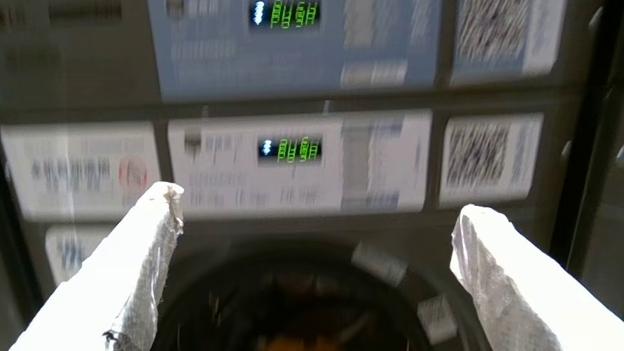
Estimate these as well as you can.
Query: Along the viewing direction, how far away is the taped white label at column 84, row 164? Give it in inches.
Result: Roughly 19.2 inches.
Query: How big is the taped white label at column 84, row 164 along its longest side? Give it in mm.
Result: Roughly 167 millimeters.
